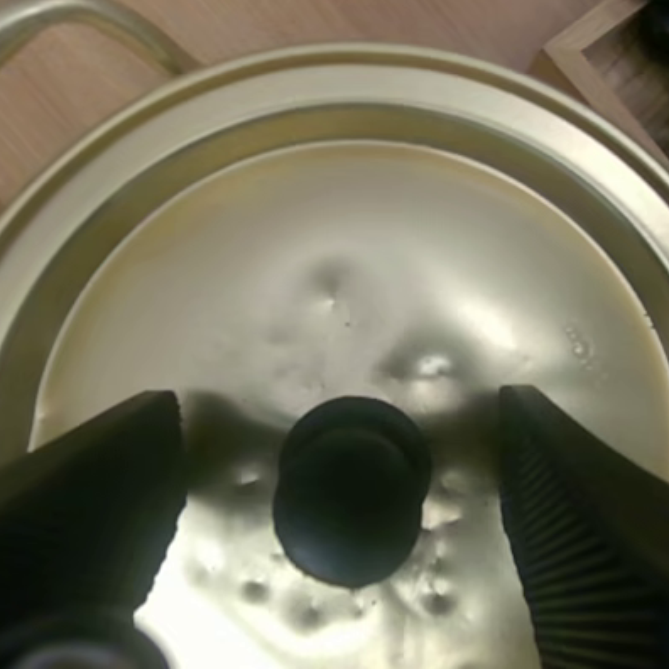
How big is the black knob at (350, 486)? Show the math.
Actual size ≈ 3.2 cm
Endpoints: (331, 583), (368, 399)
Size in the image = √((368 - 331)² + (583 - 399)²) = 188 px
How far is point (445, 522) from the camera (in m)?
0.125
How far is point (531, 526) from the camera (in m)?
0.103
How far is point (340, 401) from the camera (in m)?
0.121
